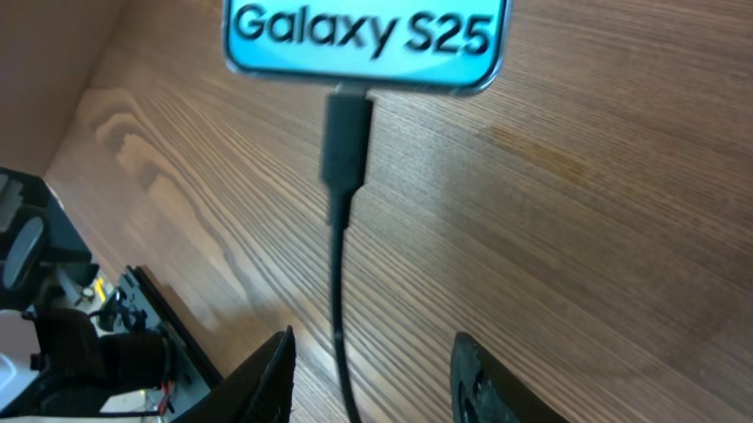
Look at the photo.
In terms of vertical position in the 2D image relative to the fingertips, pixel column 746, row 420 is further down.
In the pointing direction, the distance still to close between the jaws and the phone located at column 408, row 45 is 1.0 inches.
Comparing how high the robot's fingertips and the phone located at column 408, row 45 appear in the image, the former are lower.
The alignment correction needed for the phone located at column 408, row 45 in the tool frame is 0.3 inches to the right and 2.7 inches up.
